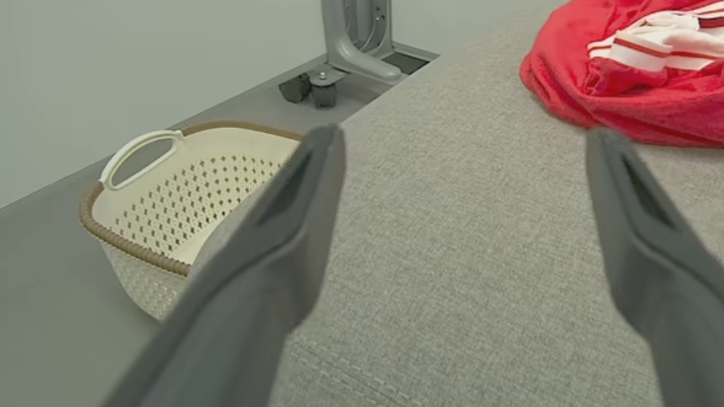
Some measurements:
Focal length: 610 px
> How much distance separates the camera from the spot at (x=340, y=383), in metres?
Looks like 0.285 m.
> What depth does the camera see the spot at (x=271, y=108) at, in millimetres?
Roughly 1123 mm from the viewpoint.
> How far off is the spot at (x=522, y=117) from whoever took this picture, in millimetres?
382 mm or so.
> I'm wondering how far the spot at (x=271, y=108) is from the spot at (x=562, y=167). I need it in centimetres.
Close to 85.0 cm.
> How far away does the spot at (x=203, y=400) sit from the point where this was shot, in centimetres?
6.7 cm, roughly.
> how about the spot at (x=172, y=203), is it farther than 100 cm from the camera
nope
